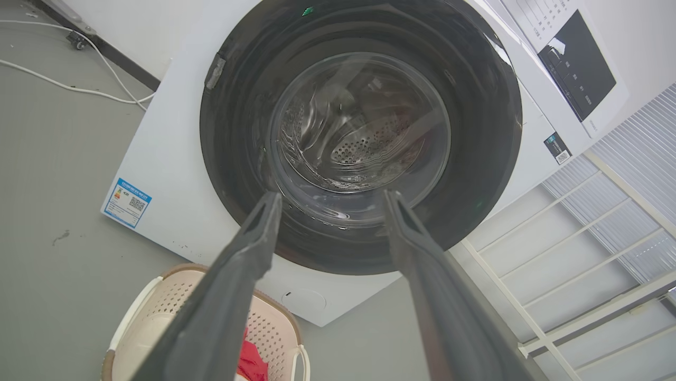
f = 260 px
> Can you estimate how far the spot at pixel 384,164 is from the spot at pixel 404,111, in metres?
~0.11 metres
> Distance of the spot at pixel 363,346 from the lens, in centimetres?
~82 centimetres
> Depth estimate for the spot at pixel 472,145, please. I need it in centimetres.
~40 centimetres
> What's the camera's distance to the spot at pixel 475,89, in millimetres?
~357 millimetres
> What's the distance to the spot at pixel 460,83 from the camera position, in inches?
~14 inches
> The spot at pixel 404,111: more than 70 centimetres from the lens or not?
No
